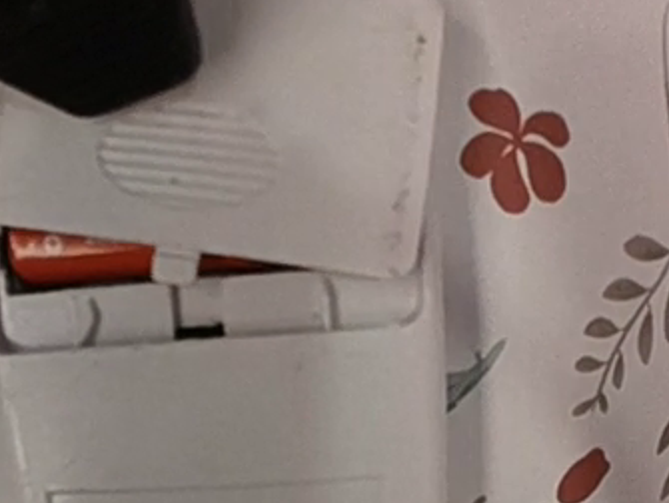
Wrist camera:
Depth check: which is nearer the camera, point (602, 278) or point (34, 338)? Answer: point (34, 338)
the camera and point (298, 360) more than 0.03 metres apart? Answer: yes
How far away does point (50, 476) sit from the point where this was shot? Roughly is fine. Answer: 0.07 metres
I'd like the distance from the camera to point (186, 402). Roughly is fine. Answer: 0.07 metres
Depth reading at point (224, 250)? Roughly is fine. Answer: 0.07 metres
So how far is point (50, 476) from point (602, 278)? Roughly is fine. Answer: 0.08 metres
